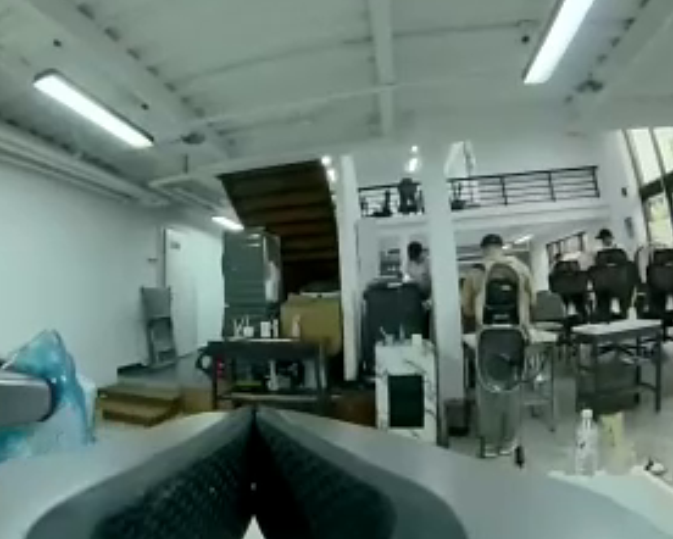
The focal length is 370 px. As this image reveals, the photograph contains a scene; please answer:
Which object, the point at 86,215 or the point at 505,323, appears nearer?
the point at 505,323

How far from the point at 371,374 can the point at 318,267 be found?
6.114 feet

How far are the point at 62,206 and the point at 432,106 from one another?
378.3 centimetres

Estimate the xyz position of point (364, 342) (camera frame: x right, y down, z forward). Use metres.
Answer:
(0.280, 0.712, 3.622)

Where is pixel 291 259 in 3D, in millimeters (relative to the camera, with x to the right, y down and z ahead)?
(-611, -130, 5019)

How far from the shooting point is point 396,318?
3471 millimetres

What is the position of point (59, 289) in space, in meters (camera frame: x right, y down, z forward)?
(-2.735, 0.255, 3.043)

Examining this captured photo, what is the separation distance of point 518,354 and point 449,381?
0.887 meters

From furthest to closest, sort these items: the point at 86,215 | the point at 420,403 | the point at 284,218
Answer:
the point at 284,218 → the point at 86,215 → the point at 420,403

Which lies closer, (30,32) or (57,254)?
(30,32)

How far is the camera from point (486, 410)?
2.540m

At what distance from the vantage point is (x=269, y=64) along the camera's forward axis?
2358 mm

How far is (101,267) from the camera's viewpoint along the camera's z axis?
3.624 meters

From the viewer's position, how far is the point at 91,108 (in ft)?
6.335

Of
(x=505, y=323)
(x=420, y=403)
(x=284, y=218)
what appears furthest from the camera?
(x=284, y=218)

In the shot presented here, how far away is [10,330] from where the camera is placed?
8.078 feet

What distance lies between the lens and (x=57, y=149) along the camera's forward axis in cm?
251.6

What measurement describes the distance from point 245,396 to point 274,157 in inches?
92.01

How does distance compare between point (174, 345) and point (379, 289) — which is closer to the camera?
point (379, 289)

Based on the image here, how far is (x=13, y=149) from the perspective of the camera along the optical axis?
215.3 cm

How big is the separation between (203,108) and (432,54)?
6.276 ft

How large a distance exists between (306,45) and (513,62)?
162.2cm

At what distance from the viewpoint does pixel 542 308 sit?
3.781 metres
